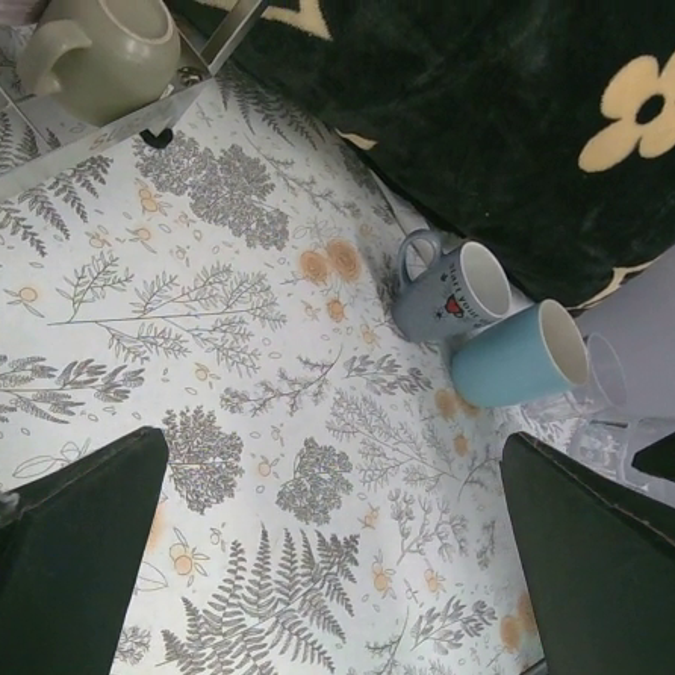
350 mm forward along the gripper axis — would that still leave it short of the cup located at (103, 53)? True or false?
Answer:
false
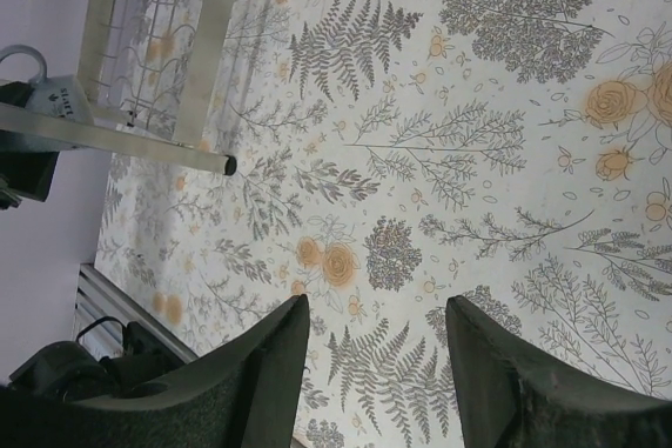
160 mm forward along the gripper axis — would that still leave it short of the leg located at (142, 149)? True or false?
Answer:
true
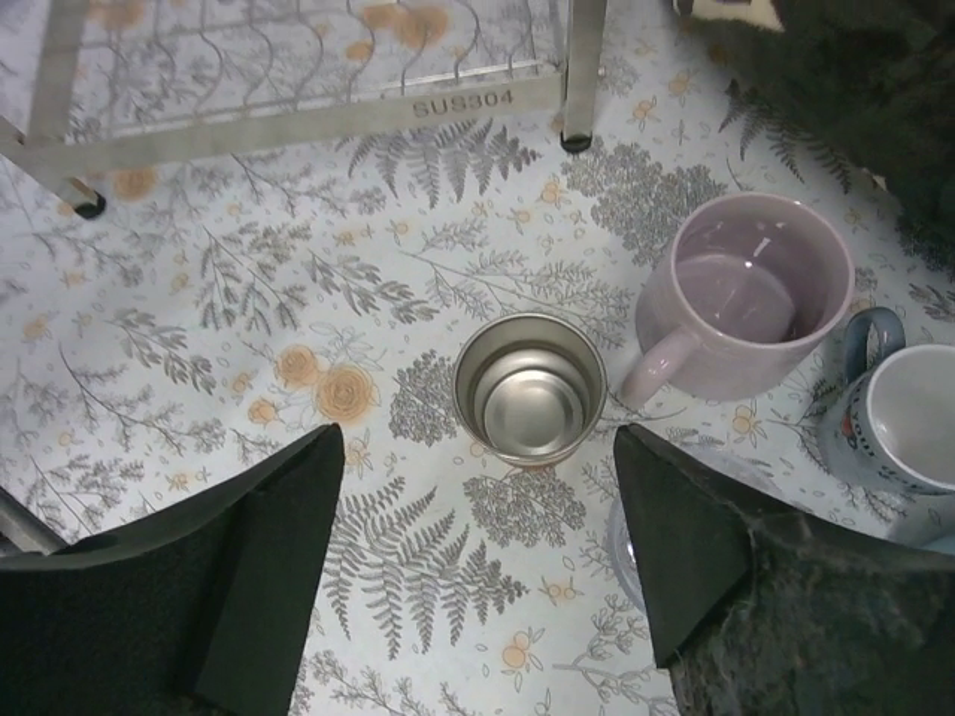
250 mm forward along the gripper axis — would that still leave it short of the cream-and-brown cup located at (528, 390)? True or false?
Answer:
false
